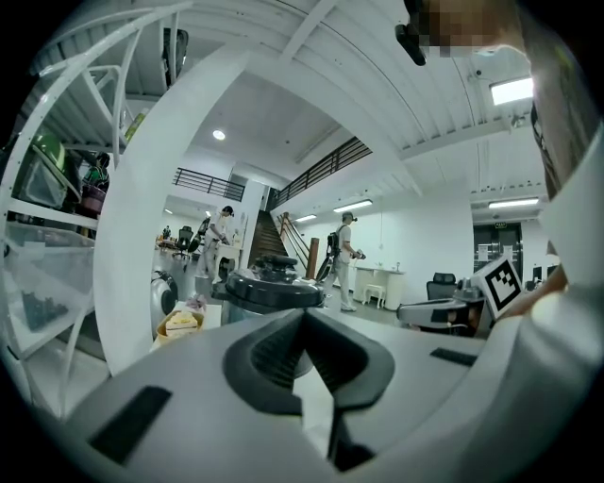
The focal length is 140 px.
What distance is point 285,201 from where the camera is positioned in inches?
219.25

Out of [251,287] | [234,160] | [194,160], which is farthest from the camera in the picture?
[234,160]

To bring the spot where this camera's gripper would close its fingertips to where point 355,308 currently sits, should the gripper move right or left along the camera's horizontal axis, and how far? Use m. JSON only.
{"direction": "right", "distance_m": 0.903}

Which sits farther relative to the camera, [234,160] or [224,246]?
[234,160]

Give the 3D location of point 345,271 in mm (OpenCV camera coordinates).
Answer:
(721, 521, 2254)

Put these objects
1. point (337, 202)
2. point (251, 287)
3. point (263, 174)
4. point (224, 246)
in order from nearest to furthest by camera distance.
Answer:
point (251, 287) → point (224, 246) → point (337, 202) → point (263, 174)

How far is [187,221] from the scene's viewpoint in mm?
5753

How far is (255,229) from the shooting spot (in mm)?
2568

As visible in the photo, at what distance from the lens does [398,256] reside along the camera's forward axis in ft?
8.907

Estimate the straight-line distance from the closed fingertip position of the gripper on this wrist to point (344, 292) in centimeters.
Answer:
237.8

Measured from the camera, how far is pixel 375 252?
10.582 feet

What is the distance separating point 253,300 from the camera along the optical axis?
244mm

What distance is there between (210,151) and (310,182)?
5.188 metres

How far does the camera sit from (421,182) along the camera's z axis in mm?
2296

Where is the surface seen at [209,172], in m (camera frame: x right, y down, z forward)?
(-4.167, -3.065, 5.398)

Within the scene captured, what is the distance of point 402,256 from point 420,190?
1423mm

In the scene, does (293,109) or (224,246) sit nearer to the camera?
(224,246)

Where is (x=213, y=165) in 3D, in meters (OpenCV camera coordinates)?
(-4.083, -3.437, 5.494)

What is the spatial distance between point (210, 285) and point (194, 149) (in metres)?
6.449

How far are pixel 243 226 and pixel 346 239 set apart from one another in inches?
83.70

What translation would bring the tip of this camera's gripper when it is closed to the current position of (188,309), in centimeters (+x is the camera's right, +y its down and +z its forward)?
(-40.9, 19.4, 28.0)

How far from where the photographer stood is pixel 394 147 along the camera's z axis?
5.414 feet

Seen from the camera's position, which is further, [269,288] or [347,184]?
[347,184]

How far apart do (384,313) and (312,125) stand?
19.905 feet

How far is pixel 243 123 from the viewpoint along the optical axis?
439.4cm

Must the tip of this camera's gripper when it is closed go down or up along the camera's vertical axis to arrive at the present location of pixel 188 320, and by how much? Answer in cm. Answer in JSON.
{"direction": "down", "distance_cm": 17.2}

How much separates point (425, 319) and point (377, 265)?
134.61 inches
